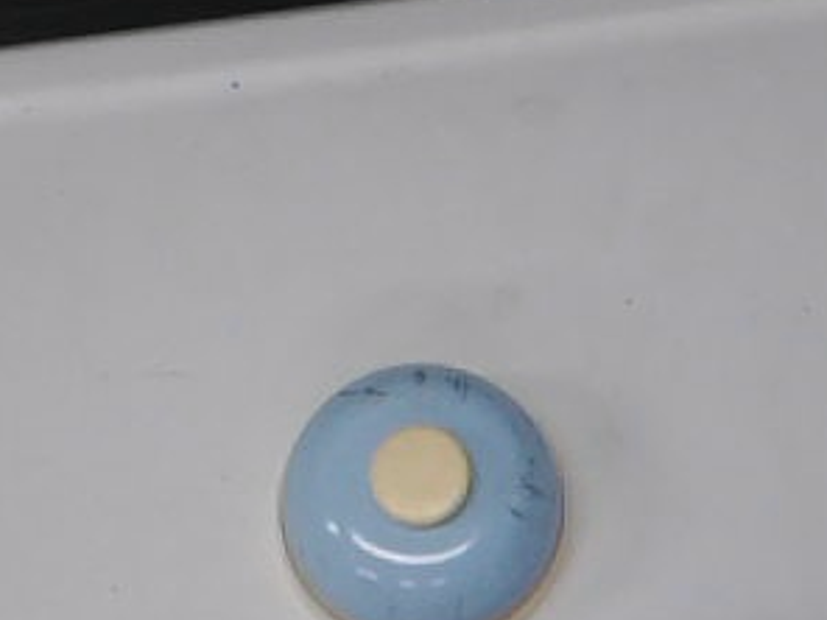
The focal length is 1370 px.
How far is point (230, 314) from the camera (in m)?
0.325
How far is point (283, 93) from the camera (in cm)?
34.4
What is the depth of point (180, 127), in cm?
34.0
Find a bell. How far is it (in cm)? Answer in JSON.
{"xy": [420, 506], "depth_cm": 26.9}
